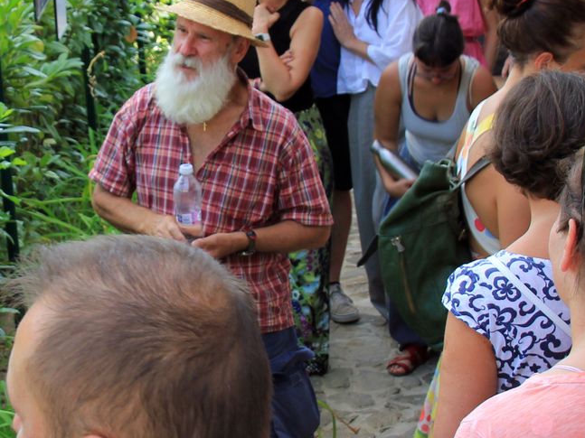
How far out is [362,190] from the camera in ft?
18.0

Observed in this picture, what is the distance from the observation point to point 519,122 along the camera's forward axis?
92.1 inches

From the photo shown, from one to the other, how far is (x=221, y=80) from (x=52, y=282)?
2066 millimetres

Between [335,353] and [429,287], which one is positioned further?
[335,353]

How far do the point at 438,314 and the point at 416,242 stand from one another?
0.83 ft

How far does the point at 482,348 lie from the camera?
2228mm

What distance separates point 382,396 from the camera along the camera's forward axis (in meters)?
4.84

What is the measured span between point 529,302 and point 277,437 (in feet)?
4.05

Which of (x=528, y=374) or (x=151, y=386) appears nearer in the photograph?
(x=151, y=386)

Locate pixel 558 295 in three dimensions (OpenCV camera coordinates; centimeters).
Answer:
(54, 16, 221)

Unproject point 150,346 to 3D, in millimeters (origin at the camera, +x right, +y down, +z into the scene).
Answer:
(-161, 145, 1272)

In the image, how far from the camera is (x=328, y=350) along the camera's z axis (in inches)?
206

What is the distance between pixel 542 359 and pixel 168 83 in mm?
1592

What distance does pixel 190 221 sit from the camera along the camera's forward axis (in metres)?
3.32

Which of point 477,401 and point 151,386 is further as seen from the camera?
point 477,401

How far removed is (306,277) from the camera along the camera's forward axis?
490cm

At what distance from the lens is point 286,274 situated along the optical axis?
3500mm

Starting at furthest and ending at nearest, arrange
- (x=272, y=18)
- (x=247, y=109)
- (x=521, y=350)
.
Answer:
(x=272, y=18)
(x=247, y=109)
(x=521, y=350)

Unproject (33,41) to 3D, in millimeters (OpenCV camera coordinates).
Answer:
(-1131, -775, 4862)

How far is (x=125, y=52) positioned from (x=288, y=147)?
4.21 m

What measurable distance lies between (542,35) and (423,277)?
0.82 meters

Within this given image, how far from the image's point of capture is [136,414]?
1.26 metres

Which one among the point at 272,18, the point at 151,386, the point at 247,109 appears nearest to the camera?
the point at 151,386
